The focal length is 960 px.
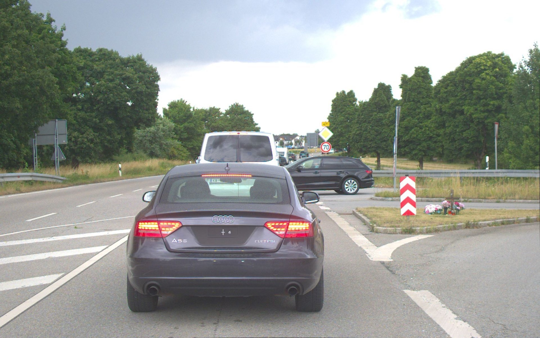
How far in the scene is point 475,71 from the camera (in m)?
71.2

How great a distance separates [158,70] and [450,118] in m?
24.1

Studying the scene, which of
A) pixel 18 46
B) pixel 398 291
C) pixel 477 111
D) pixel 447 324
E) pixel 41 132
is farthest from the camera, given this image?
pixel 477 111

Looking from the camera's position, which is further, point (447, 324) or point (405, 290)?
point (405, 290)

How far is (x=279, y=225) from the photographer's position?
8122 mm

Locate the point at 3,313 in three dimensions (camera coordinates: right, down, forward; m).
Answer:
(-2.50, 1.38, 9.09)

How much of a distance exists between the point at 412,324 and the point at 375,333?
0.64 metres

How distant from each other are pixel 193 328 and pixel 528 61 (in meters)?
59.9

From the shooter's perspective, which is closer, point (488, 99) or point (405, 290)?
point (405, 290)

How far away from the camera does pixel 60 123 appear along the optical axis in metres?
52.2

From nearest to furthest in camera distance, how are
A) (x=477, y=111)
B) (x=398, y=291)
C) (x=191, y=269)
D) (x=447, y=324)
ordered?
(x=191, y=269) < (x=447, y=324) < (x=398, y=291) < (x=477, y=111)

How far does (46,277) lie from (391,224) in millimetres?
8430

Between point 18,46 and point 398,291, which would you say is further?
point 18,46

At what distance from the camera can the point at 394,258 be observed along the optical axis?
13.8 meters

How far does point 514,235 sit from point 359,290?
7.97 meters

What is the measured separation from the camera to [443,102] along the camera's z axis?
2902 inches

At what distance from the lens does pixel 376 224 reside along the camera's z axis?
62.9ft

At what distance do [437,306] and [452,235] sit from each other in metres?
8.33

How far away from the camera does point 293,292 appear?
8.13m

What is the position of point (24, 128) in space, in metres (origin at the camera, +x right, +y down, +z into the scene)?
(-11.69, -1.77, 46.28)

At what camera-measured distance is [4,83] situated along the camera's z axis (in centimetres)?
4202

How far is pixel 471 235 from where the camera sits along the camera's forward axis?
58.2 feet

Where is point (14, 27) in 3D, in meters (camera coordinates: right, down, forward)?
(-11.54, -6.23, 43.77)
